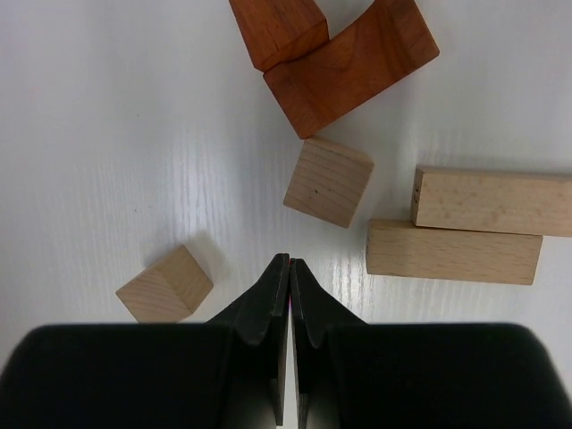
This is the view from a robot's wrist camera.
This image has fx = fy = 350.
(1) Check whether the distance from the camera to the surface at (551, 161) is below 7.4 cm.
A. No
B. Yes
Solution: A. No
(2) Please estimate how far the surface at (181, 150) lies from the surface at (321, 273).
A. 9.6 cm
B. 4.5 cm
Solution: A. 9.6 cm
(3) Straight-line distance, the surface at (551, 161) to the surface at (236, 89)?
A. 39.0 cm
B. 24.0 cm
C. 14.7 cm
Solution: C. 14.7 cm
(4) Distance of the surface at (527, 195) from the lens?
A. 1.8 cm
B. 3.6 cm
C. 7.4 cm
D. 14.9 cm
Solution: D. 14.9 cm
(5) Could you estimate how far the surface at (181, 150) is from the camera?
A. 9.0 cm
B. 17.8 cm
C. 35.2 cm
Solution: B. 17.8 cm
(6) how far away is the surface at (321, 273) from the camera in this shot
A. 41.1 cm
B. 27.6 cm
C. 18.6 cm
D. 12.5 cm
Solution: C. 18.6 cm
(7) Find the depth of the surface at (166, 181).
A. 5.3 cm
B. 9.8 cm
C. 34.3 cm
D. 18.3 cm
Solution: D. 18.3 cm
